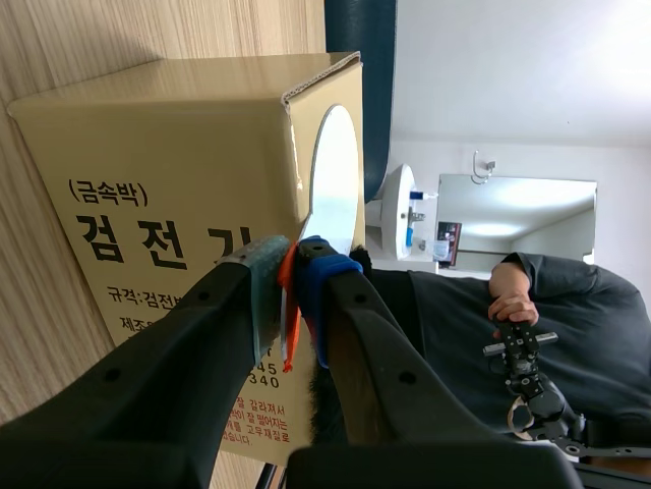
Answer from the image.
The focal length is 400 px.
Compare the depth of the spot at 368,24 and the spot at 293,239; which is closer to the camera? Answer: The spot at 293,239.
How far back from the lens is the spot at 615,371? Answer: 838 millimetres.
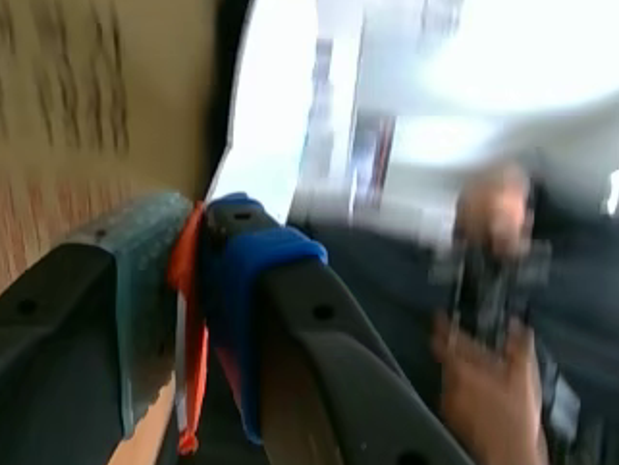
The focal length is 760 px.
How far back from the lens is the spot at 477,27? Answer: 2509 millimetres.
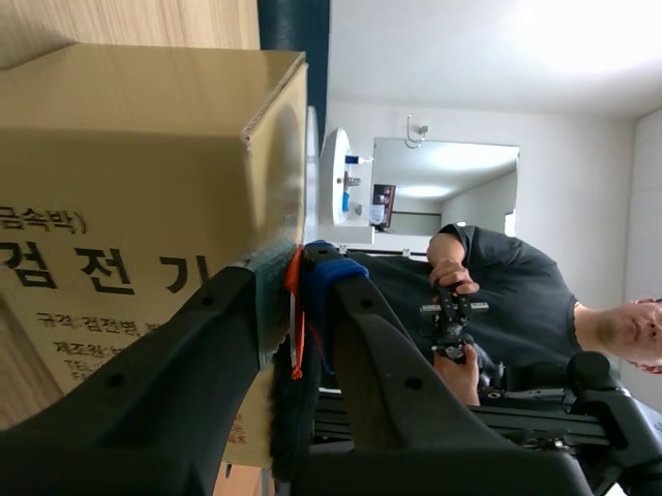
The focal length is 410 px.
How far back from the lens is the spot at 230,243? Answer: 122 millimetres.
